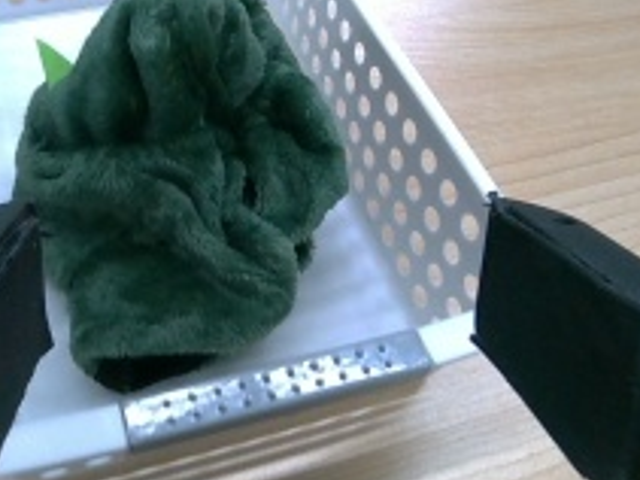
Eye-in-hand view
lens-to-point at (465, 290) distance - 23.2 cm
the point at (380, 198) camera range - 27.1 cm
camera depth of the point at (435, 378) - 26.2 cm
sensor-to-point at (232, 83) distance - 23.3 cm
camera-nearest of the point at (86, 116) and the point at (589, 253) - the point at (589, 253)
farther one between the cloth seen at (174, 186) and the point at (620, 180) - the point at (620, 180)
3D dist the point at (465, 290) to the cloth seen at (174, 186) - 10.2 cm
